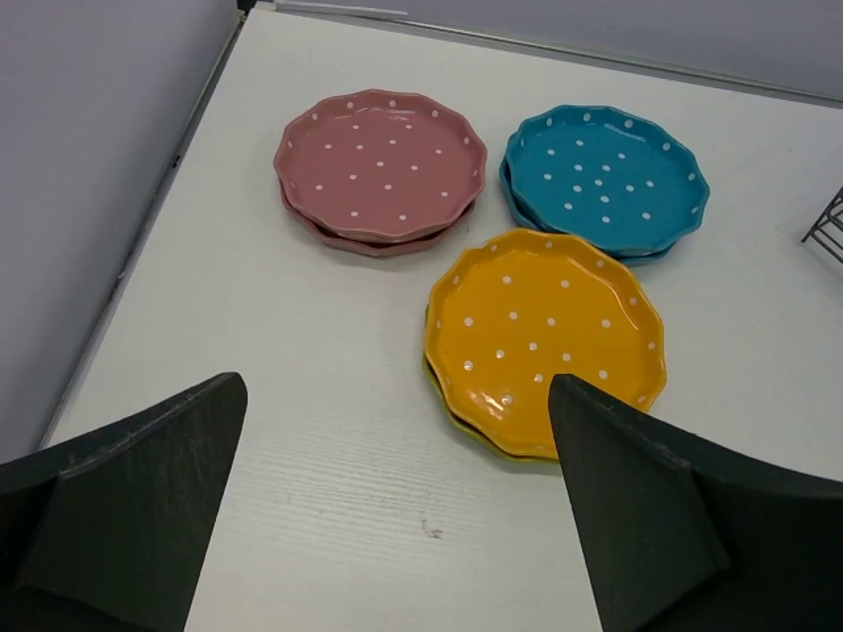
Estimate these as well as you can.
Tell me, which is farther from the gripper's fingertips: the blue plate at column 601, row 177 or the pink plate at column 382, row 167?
the blue plate
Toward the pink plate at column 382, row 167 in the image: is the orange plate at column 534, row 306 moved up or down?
up
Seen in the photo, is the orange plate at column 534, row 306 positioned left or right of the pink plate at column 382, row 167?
right
